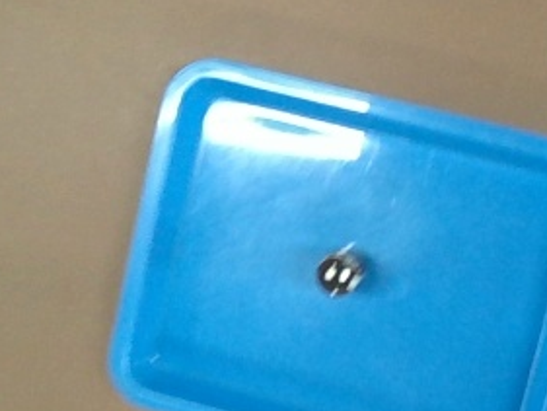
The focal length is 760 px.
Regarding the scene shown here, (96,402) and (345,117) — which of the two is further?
(96,402)

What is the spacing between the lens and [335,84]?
569mm

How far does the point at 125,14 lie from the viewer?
60.3 cm

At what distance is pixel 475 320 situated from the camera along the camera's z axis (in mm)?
548

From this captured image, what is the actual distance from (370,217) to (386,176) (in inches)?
1.29

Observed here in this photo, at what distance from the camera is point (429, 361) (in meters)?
0.557

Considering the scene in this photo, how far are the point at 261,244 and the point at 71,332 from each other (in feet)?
0.555

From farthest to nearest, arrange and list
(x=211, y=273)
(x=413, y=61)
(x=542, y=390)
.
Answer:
(x=211, y=273) > (x=413, y=61) > (x=542, y=390)

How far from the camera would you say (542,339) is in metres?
0.534

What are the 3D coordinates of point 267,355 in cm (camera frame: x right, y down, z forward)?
(-0.3, 11.6, 58.5)

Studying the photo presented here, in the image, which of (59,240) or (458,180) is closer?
(458,180)

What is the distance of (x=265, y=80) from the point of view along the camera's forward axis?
55.2 cm

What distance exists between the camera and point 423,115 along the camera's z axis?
526 mm

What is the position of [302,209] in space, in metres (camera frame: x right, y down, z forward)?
(0.023, 0.003, 0.576)

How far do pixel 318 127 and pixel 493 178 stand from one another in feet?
0.446

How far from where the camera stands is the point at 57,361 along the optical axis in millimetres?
624

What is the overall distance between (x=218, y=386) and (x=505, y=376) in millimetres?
220

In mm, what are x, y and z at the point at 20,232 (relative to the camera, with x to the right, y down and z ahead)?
(-195, 22, 627)

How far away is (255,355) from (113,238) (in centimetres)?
14.3

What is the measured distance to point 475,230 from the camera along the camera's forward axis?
54.6 centimetres

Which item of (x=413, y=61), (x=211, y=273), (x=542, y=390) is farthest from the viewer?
(x=211, y=273)

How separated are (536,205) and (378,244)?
12.1cm
